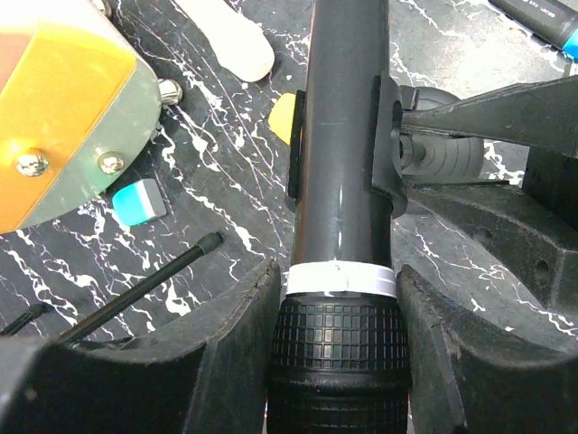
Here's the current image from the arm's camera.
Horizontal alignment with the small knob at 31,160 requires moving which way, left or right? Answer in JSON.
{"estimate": "left"}

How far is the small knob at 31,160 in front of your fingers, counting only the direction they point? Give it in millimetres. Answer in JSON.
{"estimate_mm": 147}

